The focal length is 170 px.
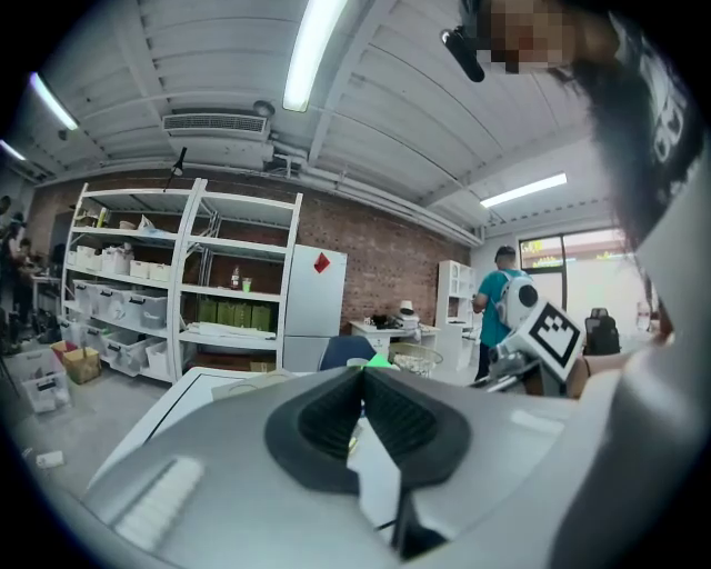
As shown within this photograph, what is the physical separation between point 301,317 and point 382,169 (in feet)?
6.988

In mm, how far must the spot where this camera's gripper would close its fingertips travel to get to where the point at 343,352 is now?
1004

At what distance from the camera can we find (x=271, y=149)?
54.66 inches

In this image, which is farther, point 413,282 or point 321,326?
point 413,282

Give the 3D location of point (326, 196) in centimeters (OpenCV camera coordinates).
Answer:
(-44.5, -122.8, 216.1)

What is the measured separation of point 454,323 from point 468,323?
0.534 m

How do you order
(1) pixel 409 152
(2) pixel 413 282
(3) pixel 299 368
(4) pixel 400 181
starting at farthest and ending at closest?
1. (2) pixel 413 282
2. (4) pixel 400 181
3. (1) pixel 409 152
4. (3) pixel 299 368

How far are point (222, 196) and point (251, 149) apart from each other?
0.722 m

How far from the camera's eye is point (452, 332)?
2437 mm

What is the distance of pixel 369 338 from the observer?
177.7 centimetres

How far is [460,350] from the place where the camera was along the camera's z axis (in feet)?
7.510

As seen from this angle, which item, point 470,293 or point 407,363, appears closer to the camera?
point 407,363

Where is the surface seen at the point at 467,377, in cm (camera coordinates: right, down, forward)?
(160.2, 137.3, 202.0)

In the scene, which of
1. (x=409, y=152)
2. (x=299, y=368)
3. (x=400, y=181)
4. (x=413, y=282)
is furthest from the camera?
(x=413, y=282)

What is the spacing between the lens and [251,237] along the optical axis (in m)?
1.770

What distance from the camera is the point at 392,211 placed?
2.456 meters

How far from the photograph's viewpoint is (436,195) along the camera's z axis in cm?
230.1

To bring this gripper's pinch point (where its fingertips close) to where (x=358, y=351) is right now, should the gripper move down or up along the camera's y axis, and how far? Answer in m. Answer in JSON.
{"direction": "down", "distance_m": 0.399}

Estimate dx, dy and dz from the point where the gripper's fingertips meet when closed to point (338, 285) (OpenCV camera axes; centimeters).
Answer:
(-19.5, -4.3, 147.5)

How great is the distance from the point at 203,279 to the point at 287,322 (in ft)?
3.816

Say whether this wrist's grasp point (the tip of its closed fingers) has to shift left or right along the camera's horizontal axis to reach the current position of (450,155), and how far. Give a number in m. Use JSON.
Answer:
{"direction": "right", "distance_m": 1.092}

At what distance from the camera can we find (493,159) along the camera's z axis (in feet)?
4.580

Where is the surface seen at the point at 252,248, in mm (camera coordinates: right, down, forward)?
(-873, -296, 1244)

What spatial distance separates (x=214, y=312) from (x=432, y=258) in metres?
3.282

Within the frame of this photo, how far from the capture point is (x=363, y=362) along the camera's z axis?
54.0cm

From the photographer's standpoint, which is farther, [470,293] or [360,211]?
[470,293]

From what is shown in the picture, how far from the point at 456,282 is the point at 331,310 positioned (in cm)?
238.3
